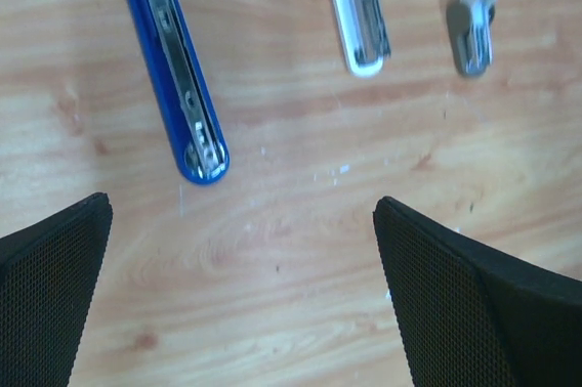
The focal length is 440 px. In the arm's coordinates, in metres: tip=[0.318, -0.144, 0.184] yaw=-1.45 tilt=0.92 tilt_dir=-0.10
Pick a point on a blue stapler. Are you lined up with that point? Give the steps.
Blue stapler: at (198, 143)
Going straight down, the gripper lands at: (176, 172)
Gap right in the picture ≈ 0.012 m
Gap up in the picture ≈ 0.021 m
Picture right, in the arm's axes = (cos(yaw), sin(yaw)) = (cos(-1.45), sin(-1.45)) = (0.121, -0.993)
Picture up, in the arm's axes = (-sin(yaw), cos(yaw)) = (0.993, 0.121)
Move = gap right * picture right + gap up * picture up = 0.012 * (0.121, -0.993) + 0.021 * (0.993, 0.121) = (0.022, -0.009) m
Target = tip + move = (0.318, -0.144) + (0.022, -0.009) = (0.340, -0.153) m
Length of the move = sqrt(0.022^2 + (-0.009)^2) = 0.024 m
Lined up (within 0.02 m)? 0.024 >= 0.02, so no
